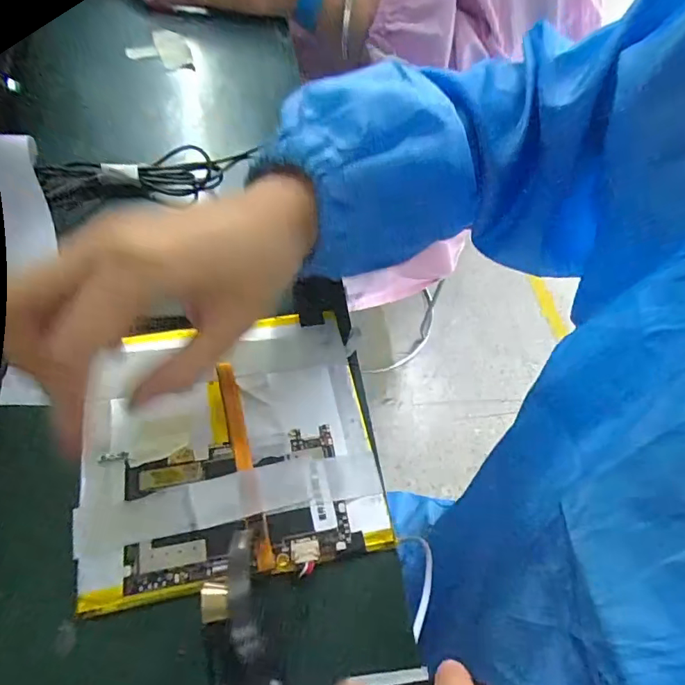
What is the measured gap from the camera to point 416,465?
99.2 cm

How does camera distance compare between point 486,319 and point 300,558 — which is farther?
point 486,319

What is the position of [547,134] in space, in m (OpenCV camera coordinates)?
(0.113, -0.115, 0.273)

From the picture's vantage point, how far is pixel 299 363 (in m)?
0.257

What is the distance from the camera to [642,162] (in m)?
0.243

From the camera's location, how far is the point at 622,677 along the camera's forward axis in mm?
191

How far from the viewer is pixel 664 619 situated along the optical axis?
0.184 meters

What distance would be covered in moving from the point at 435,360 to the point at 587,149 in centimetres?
92.5

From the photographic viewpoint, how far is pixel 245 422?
0.234 meters

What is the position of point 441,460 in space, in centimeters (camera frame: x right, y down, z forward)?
(20.0, 23.9, 100.0)

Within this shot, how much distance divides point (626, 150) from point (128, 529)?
29.1 centimetres

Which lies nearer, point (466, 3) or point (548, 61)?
point (548, 61)

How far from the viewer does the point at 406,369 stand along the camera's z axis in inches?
44.71

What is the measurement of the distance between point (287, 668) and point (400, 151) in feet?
0.692

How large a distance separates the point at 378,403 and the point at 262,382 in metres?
0.815

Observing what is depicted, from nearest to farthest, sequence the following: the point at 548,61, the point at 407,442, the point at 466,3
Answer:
the point at 548,61, the point at 466,3, the point at 407,442

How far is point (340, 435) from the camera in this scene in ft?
0.778

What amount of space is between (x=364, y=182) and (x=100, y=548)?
18.8cm

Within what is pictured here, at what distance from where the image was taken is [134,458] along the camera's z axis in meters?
0.221

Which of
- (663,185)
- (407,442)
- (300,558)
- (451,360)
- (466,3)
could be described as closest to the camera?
(300,558)

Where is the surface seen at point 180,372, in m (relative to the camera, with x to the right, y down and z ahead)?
(-0.061, 0.011, 0.186)

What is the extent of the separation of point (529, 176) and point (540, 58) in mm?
62

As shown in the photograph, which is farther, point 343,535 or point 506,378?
point 506,378
